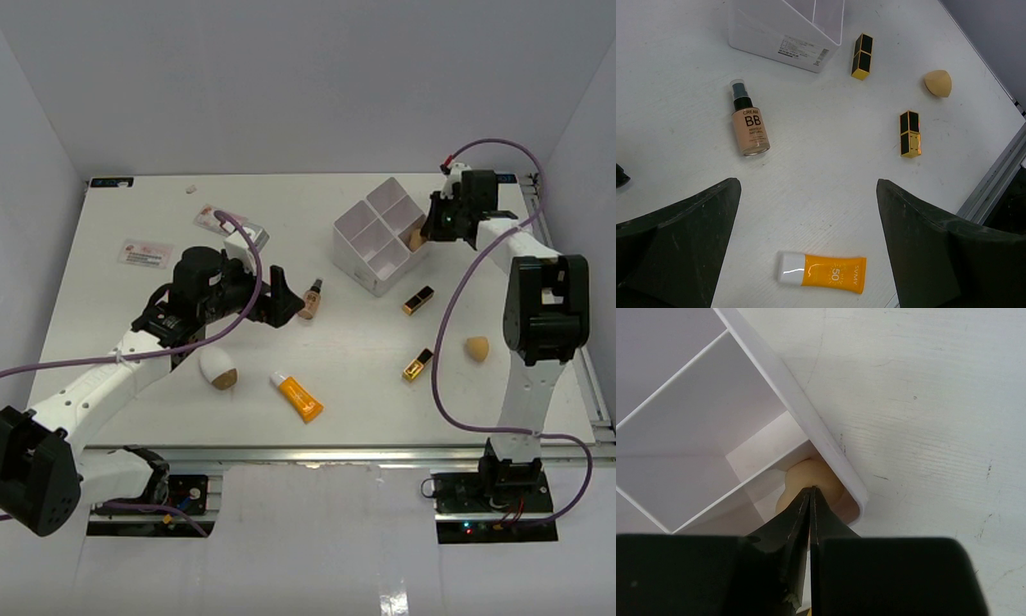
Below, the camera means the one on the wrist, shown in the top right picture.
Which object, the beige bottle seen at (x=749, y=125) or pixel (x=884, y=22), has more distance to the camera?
Pixel (x=884, y=22).
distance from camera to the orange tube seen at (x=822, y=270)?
30.2 centimetres.
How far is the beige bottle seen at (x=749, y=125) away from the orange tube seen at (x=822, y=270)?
19.5 centimetres.
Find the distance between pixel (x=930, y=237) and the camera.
7.9 centimetres.
